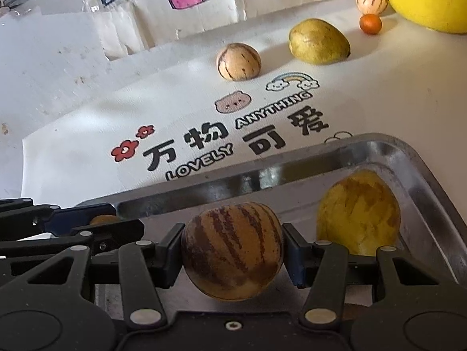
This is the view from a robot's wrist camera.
Prompt: In top-left-origin pixel coordinates, is the y of the green fruit at (315, 40) minus the y of the striped fruit at (231, 246) positive or negative?
Response: negative

Prompt: Claim one: the striped fruit at (231, 246) sits left of the green fruit at (315, 40). Claim two: the striped fruit at (231, 246) sits right of the green fruit at (315, 40). Which claim is false, the first claim or the second claim?
Response: the second claim

Prompt: Which direction, left or right in the image, do you nudge the striped fruit at (231, 246) to move it nearer the green fruit at (315, 40)?
Response: right

Prompt: For which would a laser rangefinder at the camera measure a shorter light flight time: the green fruit at (315, 40) or the striped fruit at (231, 246)?
Response: the striped fruit

